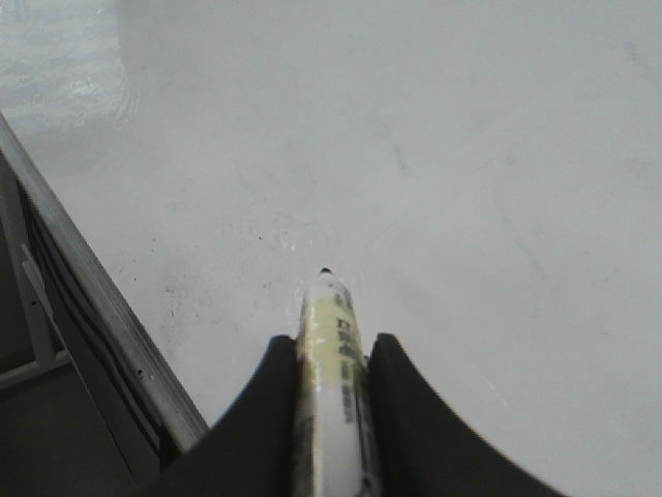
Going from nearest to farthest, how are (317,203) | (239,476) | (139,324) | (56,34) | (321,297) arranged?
(239,476), (321,297), (317,203), (139,324), (56,34)

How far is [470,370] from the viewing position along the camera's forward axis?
23.8cm

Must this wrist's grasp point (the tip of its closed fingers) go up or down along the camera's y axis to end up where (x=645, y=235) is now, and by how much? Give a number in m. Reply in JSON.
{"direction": "up", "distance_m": 0.033}

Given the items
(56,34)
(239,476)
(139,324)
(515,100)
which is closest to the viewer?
(239,476)

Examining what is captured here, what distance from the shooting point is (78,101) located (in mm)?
450

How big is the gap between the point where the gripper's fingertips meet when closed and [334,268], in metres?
0.169

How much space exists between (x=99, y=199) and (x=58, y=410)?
3.194ft

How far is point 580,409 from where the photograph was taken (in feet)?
0.705

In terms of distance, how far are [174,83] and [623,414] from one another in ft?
1.201

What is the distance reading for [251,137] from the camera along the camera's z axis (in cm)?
34.6

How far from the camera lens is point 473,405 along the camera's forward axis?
0.233 meters

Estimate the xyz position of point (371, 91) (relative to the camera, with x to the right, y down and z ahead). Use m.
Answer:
(0.023, -0.091, 0.316)

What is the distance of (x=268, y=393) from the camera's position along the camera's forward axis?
86 mm

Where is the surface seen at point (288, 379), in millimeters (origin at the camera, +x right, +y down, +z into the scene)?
(-8, 26, 91)

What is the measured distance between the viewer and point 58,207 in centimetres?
40.7

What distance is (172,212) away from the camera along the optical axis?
1.160ft

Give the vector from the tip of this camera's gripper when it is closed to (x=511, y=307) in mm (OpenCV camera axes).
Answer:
(82, 1, 122)

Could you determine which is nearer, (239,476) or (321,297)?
(239,476)

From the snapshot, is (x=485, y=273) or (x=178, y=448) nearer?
(x=485, y=273)

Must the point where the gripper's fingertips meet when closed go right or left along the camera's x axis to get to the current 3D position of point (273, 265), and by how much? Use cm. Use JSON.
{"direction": "left", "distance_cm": 3.8}

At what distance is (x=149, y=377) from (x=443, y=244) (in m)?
0.193

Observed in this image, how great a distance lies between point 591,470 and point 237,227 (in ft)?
0.746

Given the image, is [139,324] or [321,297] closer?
[321,297]

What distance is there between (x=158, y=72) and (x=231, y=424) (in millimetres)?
394

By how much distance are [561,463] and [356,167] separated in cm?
18.2

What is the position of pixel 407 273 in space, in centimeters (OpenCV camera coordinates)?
(3.8, 1.9, 26.7)

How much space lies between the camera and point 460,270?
0.255 m
